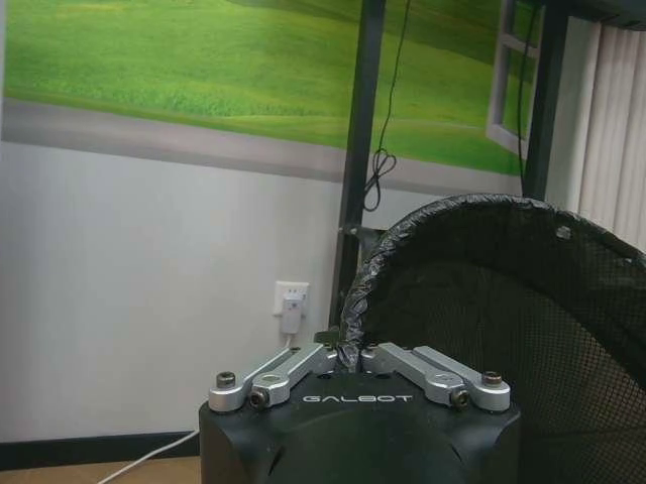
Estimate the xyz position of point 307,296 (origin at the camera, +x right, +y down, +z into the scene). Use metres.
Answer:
(-0.044, 0.124, 1.003)

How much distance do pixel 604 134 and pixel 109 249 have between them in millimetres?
1268

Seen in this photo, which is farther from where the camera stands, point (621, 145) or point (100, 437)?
point (621, 145)

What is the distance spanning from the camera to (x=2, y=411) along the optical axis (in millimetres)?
833

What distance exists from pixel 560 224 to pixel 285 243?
2.535 ft

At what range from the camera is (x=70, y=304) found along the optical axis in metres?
0.850

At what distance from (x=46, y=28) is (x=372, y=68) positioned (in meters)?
0.666

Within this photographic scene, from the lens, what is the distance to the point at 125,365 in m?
0.895

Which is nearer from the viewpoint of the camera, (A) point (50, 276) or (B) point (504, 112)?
(A) point (50, 276)

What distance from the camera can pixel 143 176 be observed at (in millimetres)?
868

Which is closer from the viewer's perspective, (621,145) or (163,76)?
(163,76)

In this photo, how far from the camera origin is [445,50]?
3.445ft

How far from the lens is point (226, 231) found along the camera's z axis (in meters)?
0.931

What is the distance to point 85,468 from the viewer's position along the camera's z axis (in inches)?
34.00

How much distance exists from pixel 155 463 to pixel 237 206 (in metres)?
0.625

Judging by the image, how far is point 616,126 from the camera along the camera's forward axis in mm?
1056

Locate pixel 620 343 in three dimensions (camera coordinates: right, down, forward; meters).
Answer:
(0.180, 0.058, 0.239)
